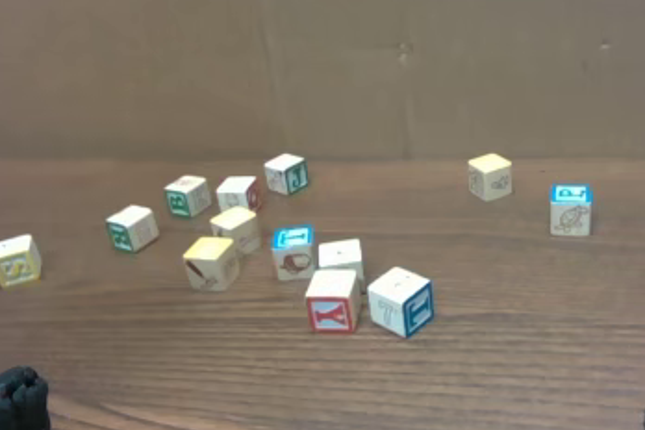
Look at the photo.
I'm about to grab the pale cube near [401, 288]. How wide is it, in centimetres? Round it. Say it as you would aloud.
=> four centimetres
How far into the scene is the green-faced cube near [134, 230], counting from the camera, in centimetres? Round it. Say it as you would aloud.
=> fifty-four centimetres
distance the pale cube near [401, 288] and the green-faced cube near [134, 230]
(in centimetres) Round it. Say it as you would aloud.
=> twenty-seven centimetres
